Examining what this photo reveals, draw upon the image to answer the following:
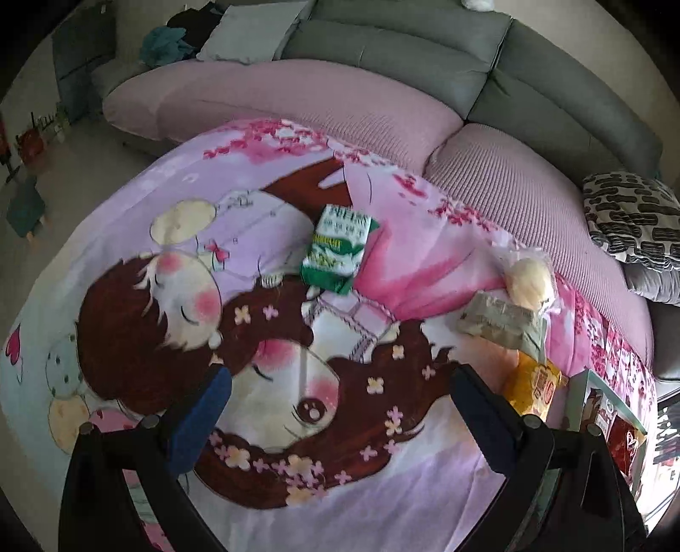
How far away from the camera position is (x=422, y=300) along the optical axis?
215 millimetres

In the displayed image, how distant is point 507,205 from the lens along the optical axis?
1.104 feet

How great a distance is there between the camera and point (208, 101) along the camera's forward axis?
1.465ft

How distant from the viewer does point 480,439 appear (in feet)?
0.251

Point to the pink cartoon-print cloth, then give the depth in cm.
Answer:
(383, 488), 13.8 cm

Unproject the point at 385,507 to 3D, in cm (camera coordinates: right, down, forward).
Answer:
(3.2, 14.7, 13.1)

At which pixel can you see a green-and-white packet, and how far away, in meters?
[338, 249], 0.193 meters

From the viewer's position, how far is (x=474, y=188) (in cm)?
35.5

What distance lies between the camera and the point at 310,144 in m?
0.309

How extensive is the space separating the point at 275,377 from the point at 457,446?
0.145 m

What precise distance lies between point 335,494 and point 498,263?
0.276 m

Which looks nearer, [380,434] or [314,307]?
[380,434]

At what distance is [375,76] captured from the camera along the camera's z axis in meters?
0.607

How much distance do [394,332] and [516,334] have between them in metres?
0.101

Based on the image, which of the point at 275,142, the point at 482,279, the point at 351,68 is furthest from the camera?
the point at 351,68

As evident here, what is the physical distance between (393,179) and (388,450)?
290 mm

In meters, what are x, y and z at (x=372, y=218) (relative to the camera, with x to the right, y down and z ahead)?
(0.033, -0.072, 0.248)

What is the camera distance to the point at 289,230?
22.1cm

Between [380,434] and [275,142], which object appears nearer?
[380,434]
